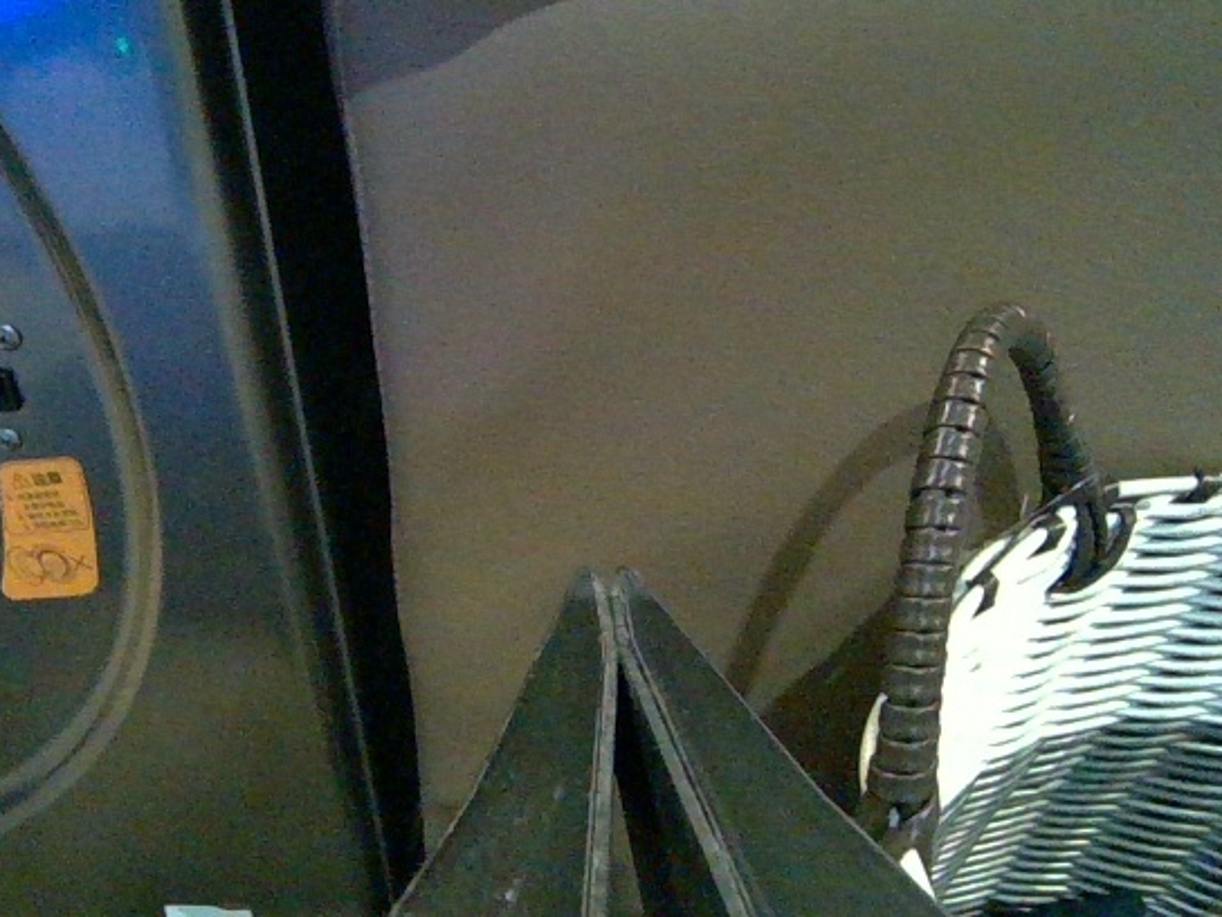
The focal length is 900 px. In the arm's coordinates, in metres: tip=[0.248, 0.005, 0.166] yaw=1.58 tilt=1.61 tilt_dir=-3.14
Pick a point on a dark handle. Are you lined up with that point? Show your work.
Dark handle: pixel (899, 803)
Where the gripper would land if it went straight down: (578, 589)
Error right in the image: about 0.065 m
Error up in the image: about 0.035 m (measured in the arm's xy plane; from this camera angle, the point appears below the landing spot)
Image right, in the arm's axes = (cos(yaw), sin(yaw)) = (cos(1.58), sin(1.58)) = (-0.009, 1.000)
Image up, in the arm's axes = (-sin(yaw), cos(yaw)) = (-1.000, -0.009)
Move = error right * image right + error up * image up = 0.065 * (-0.009, 1.000) + 0.035 * (-1.000, -0.009) = (-0.036, 0.065) m
New position = tip + move = (0.248, 0.005) + (-0.036, 0.065) = (0.212, 0.070) m
Length of the move = sqrt((-0.036)^2 + 0.065^2) = 0.074 m
Lined up (within 0.02 m)? 0.074 >= 0.02, so no
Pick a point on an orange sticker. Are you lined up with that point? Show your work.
Orange sticker: pixel (50, 545)
Where the gripper would land if it went straight down: (578, 589)
Error right in the image: about -0.171 m
Error up in the image: about 0.172 m
Image right, in the arm's axes = (cos(yaw), sin(yaw)) = (cos(1.58), sin(1.58)) = (-0.009, 1.000)
Image up, in the arm's axes = (-sin(yaw), cos(yaw)) = (-1.000, -0.009)
Move = error right * image right + error up * image up = -0.171 * (-0.009, 1.000) + 0.172 * (-1.000, -0.009) = (-0.170, -0.173) m
New position = tip + move = (0.248, 0.005) + (-0.170, -0.173) = (0.078, -0.168) m
Length of the move = sqrt((-0.170)^2 + (-0.173)^2) = 0.243 m
Lined up (within 0.02 m)? 0.243 >= 0.02, so no
